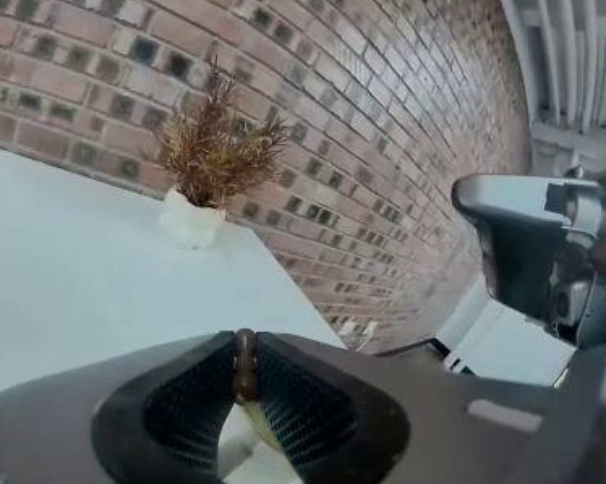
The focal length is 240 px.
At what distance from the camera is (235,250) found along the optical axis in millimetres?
492

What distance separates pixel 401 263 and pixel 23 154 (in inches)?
58.63

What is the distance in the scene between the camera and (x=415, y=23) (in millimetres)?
629

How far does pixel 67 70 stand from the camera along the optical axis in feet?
0.813

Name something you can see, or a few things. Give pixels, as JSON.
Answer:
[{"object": "spoon", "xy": [245, 374]}]

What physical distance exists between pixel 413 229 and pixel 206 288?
3.620 feet

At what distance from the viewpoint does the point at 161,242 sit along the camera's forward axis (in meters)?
0.350

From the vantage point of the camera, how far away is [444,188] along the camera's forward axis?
1.189m

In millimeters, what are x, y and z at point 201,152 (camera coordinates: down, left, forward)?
(-127, 139, 309)

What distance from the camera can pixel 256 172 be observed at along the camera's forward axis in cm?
36.4

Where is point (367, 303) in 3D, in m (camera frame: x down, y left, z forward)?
(0.324, -0.342, 1.315)

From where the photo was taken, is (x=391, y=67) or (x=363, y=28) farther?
(x=391, y=67)

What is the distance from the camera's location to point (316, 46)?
506 millimetres

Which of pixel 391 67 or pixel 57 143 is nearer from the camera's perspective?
pixel 57 143

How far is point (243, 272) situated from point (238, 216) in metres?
0.242

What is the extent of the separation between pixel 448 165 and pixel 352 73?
757 millimetres

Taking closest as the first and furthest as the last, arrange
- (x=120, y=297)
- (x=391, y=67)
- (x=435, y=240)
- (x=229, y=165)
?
(x=120, y=297), (x=229, y=165), (x=391, y=67), (x=435, y=240)

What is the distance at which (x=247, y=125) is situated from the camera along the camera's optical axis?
1.693 ft
